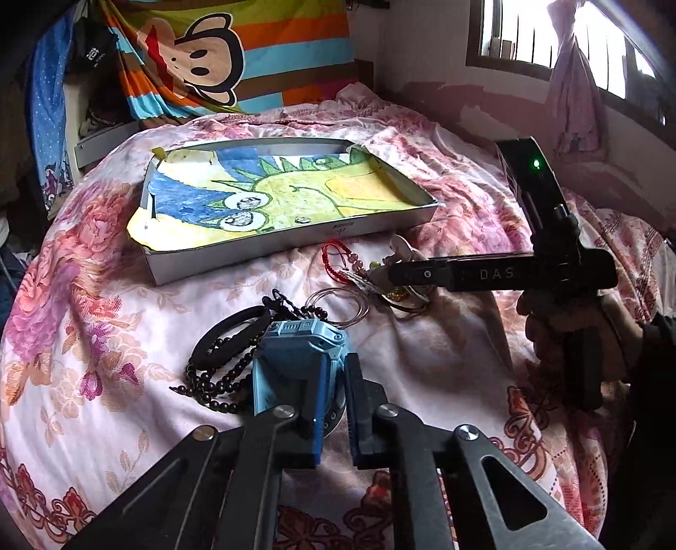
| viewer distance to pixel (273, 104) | 1242 mm |
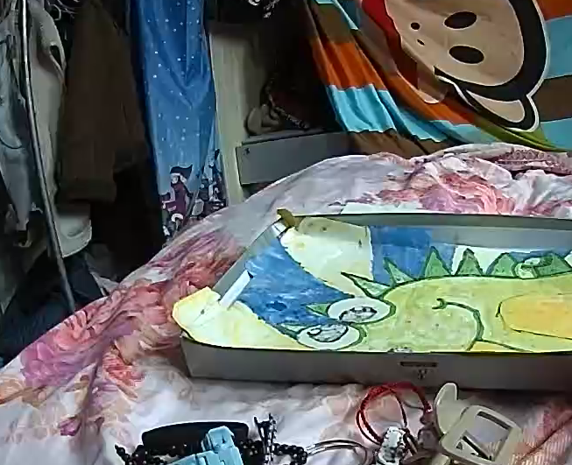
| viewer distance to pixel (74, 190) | 1152 mm |
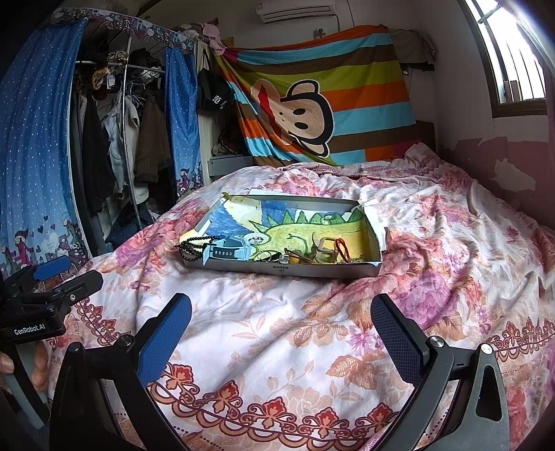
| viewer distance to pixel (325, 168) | 1336 mm |
